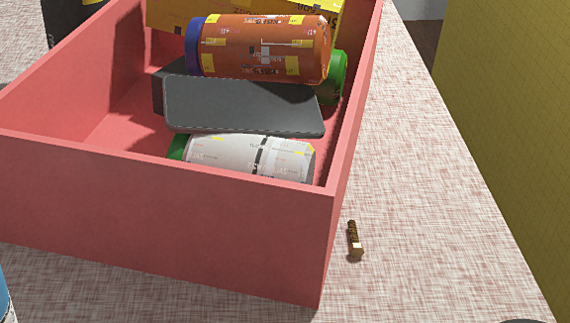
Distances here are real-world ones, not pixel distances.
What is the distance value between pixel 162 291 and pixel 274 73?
23.9 cm

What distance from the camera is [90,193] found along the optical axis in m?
0.493

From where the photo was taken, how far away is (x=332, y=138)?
2.358ft

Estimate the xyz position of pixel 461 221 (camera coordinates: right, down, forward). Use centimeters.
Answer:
(17.4, 5.9, 61.7)

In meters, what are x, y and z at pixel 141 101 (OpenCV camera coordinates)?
(-0.176, -0.073, 0.758)

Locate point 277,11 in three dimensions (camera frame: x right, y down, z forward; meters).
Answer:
(-0.008, -0.165, 0.690)

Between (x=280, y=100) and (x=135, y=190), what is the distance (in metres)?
0.185

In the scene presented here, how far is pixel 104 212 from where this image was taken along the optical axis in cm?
50.2

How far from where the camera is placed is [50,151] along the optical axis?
0.476 meters

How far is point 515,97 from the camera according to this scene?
1.308m

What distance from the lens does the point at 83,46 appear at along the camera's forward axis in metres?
0.646

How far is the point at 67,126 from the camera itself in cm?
64.1

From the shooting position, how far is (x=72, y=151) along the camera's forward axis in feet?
1.547

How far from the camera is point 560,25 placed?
113.5 cm
